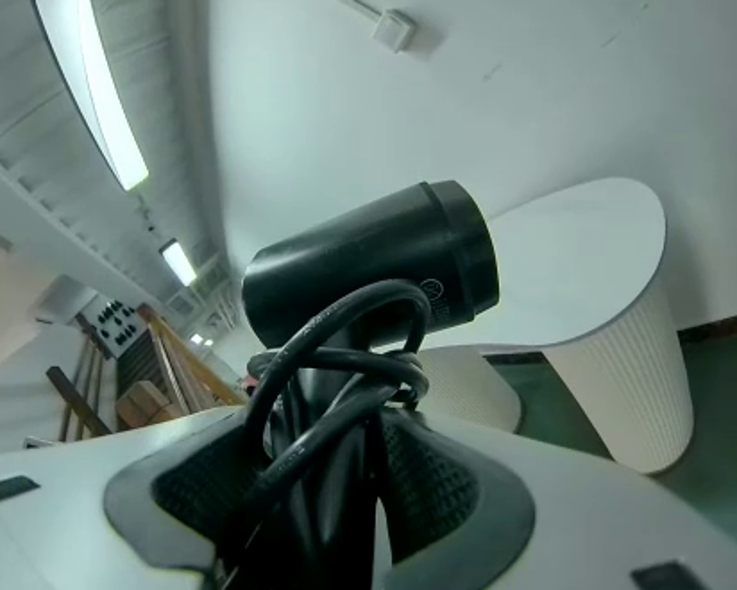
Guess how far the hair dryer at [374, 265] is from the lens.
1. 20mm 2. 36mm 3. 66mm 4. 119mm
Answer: 4.
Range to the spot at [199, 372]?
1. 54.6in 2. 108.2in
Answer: 2.
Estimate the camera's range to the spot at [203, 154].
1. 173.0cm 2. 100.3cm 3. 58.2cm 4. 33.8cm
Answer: 1.
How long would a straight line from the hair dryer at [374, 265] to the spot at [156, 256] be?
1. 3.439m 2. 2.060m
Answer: 1.
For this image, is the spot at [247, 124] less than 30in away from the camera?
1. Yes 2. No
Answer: 2.
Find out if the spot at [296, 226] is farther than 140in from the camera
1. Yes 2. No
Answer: 2.
